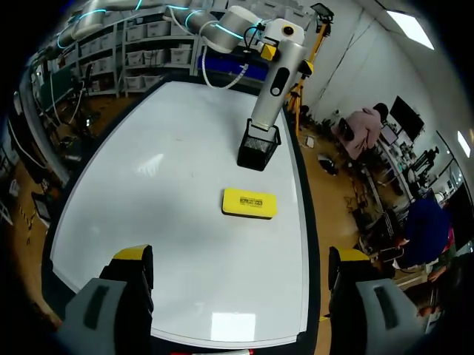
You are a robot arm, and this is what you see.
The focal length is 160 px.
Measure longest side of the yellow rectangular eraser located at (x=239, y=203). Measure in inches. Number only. 4.2
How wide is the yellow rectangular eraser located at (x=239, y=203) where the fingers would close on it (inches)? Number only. 2.0
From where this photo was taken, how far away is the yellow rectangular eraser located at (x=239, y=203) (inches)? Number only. 11.7
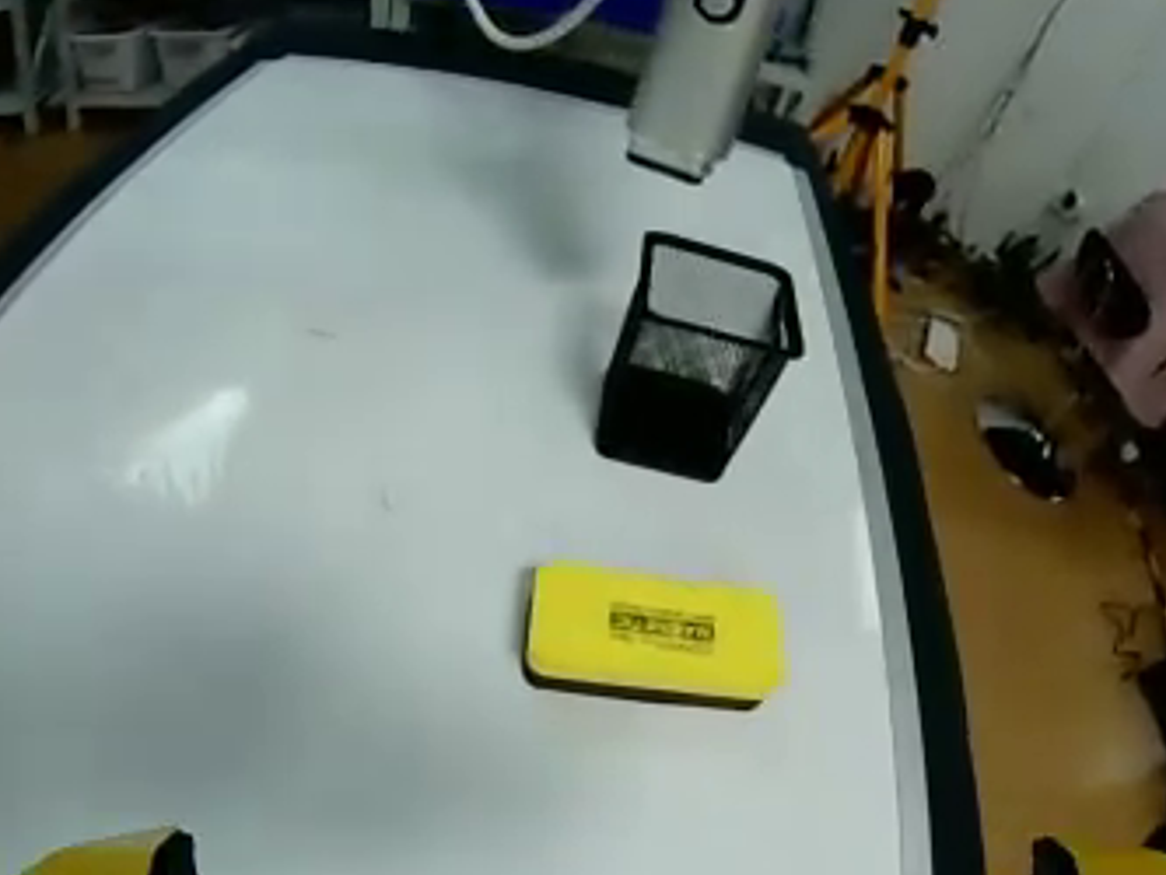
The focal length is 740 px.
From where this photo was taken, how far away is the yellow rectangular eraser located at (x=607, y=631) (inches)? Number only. 11.7
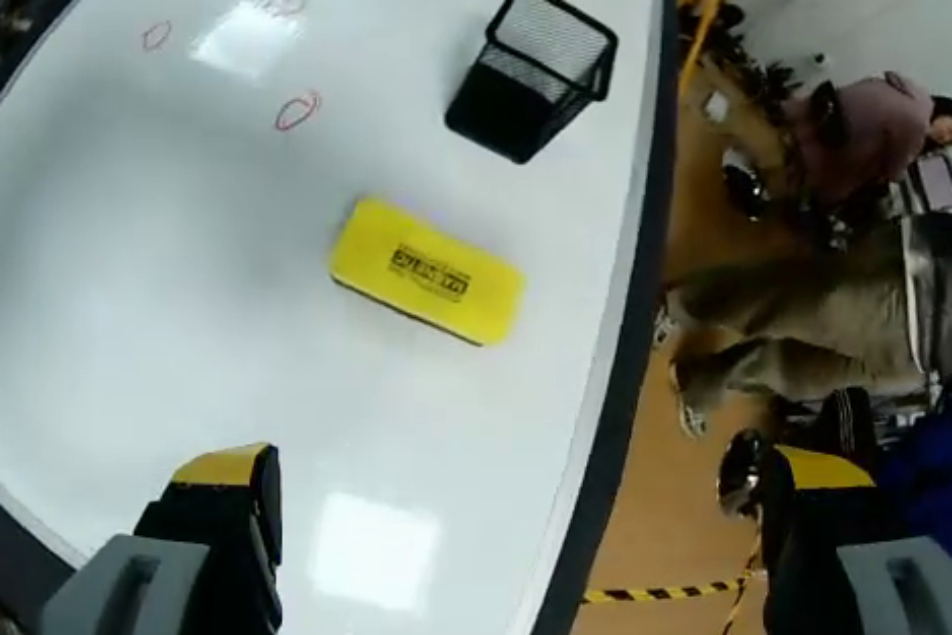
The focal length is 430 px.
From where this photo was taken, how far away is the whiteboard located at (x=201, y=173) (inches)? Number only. 8.3
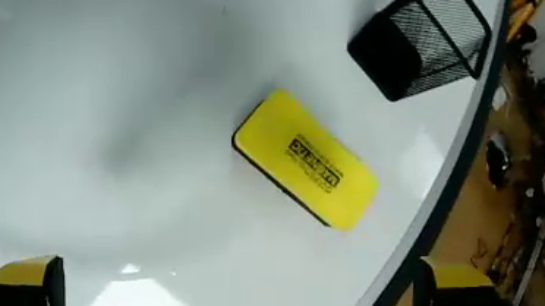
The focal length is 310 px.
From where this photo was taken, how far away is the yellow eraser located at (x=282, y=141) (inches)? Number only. 8.0
